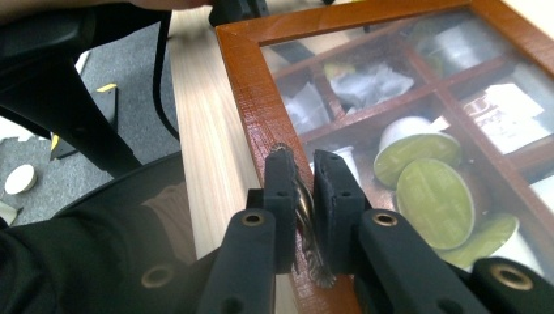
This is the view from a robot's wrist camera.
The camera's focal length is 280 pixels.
- the spot at pixel (63,101) camera range: 0.353 m
- distance from the spot at pixel (85,178) to the small metal latch at (307,226): 1.496 m
